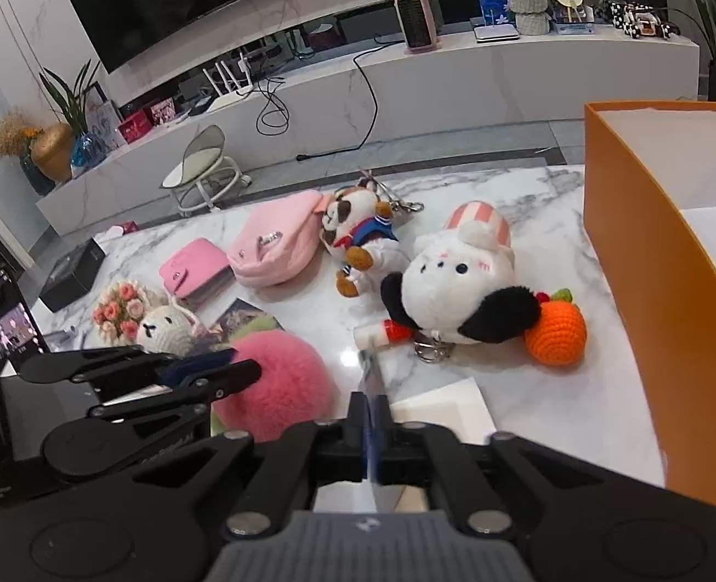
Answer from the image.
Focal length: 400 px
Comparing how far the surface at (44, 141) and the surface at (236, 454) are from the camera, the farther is the surface at (44, 141).
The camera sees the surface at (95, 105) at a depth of 6 feet.
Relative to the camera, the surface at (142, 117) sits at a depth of 6 feet.
